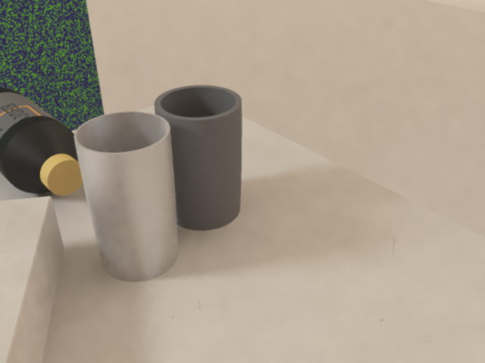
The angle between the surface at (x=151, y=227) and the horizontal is 89 deg.
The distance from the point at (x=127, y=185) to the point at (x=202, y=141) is 6.9 centimeters.
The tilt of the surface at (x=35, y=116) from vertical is 79 deg.
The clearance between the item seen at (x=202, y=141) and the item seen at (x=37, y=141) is 6.2 centimeters.
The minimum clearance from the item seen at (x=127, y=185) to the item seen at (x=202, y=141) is 1.2 centimeters.
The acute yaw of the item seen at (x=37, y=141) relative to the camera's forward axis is 42 deg.
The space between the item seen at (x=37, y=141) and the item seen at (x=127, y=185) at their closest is 5.4 centimeters.
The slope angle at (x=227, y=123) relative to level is 90 deg.
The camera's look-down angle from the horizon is 32 deg.
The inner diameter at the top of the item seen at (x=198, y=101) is 5.4 centimeters.
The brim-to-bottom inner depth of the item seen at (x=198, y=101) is 8.6 centimeters.
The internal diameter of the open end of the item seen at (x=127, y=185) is 5.5 centimeters.
